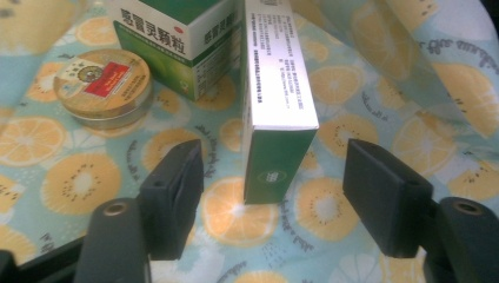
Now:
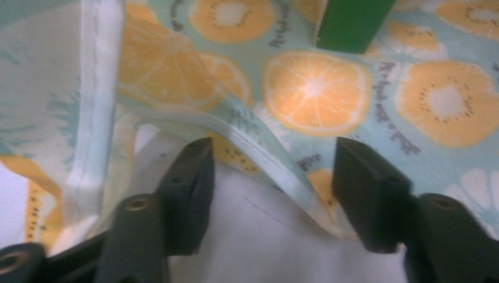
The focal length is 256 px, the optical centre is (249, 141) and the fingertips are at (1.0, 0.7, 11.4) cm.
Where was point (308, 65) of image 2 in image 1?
[233, 194]
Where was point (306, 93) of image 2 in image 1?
[233, 215]
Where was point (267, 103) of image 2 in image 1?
[206, 226]
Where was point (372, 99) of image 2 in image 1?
[279, 213]
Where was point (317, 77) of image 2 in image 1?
[239, 202]
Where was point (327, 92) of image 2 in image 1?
[248, 212]
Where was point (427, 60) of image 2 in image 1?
[311, 178]
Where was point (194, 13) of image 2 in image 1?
[145, 156]
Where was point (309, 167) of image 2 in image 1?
[238, 272]
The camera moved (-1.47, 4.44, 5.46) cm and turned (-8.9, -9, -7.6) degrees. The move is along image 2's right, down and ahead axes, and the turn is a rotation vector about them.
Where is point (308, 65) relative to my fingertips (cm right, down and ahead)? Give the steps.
Match in image 1: (233, 194)
Lens distortion: small
With the camera's turn undone = (233, 194) rotated by (8.9, 9, 7.6) degrees = (269, 154)
Parallax in y = 154 − 65 = 89 px
Pixels from centre = 154 − 141 = 13 px
Depth = (focal length × move down − pixels from centre × move ahead) ÷ parallax = (256 × 4.44 − 13 × 5.46) ÷ 89 = (1136.64 − 70.98) ÷ 89 = 1065.66 ÷ 89 = 12.0 cm
Right of the camera = (x − centre x) × depth ÷ focal length = (308 − 249) × 12.0 ÷ 256 = 2.8 cm
Down from the camera = (y − centre y) × depth ÷ focal length = (65 − 141) × 12.0 ÷ 256 = -3.6 cm
Offset = (right, down, depth) − fingertips = (2.8, -3.6, 12.0) − (1.0, 0.7, 11.4) = (1.8, -4.3, 0.6) cm
Between the fingers? no
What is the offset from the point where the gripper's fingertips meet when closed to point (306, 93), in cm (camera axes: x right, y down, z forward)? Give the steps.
Match in image 1: (233, 215)
Lens distortion: small
With the camera's turn undone = (233, 215) rotated by (8.9, 9, 7.6) degrees = (266, 173)
Parallax in y = 173 − 93 = 80 px
Pixels from centre = 173 − 141 = 32 px
Depth = (focal length × move down − pixels from centre × move ahead) ÷ parallax = (256 × 4.44 − 32 × 5.46) ÷ 80 = (1136.64 − 174.72) ÷ 80 = 961.92 ÷ 80 = 12.0 cm
Right of the camera = (x − centre x) × depth ÷ focal length = (306 − 249) × 12.0 ÷ 256 = 2.7 cm
Down from the camera = (y − centre y) × depth ÷ focal length = (93 − 141) × 12.0 ÷ 256 = -2.2 cm
Offset = (right, down, depth) − fingertips = (2.7, -2.2, 12.0) − (1.0, 0.7, 11.4) = (1.7, -2.9, 0.6) cm
Between the fingers? no
